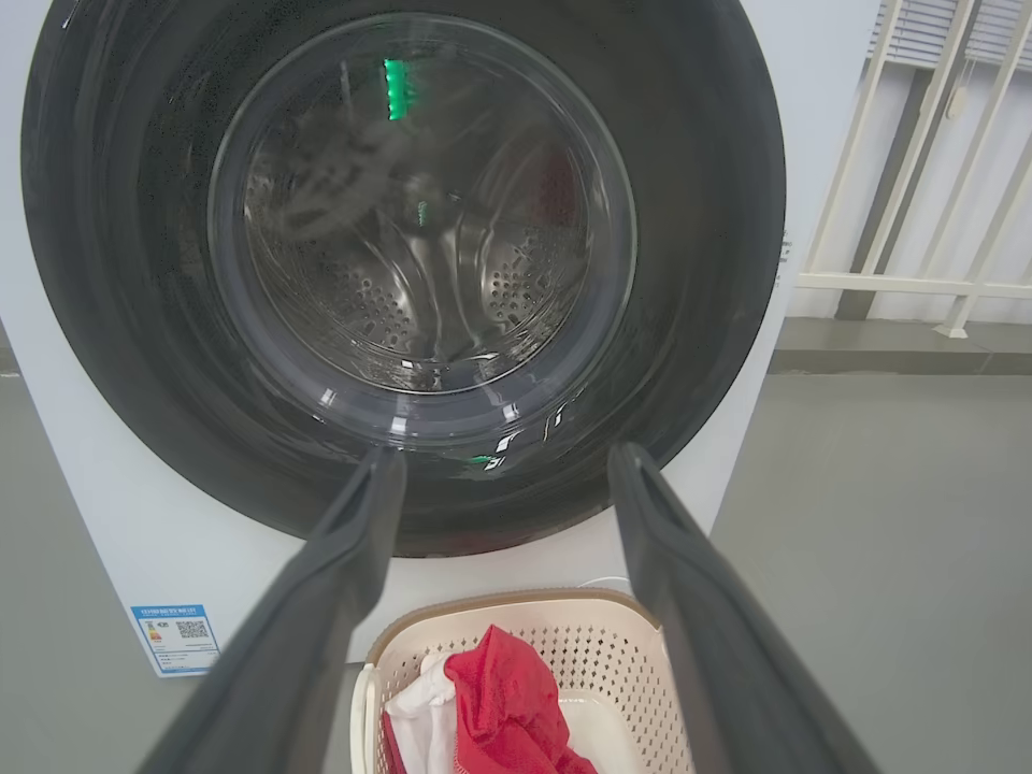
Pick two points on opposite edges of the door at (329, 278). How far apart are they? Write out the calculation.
Real span ≈ 49.9 cm
Edges: (42, 278), (773, 278)
Span in pixels = 773 − 42 = 731 px
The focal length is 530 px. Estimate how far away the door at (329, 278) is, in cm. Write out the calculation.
Distance from the camera = focal length × real span / span in pixels = 530 × 49.9 / 731 = 36.2 cm
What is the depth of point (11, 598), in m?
0.671
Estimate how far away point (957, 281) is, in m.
1.561
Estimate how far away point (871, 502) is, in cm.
97.4
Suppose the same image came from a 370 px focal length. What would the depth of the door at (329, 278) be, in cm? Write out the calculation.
Distance from the camera = focal length × real span / span in pixels = 370 × 49.9 / 731 = 25.3 cm
